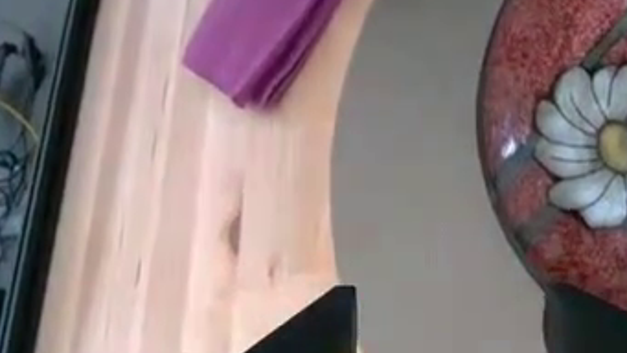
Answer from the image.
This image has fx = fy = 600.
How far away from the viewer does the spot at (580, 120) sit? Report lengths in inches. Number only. 8.8
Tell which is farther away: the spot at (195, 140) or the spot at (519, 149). spot at (195, 140)
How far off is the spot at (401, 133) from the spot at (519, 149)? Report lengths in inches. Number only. 3.1
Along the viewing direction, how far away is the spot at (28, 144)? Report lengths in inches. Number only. 103.1
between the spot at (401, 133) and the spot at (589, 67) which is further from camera spot at (401, 133)
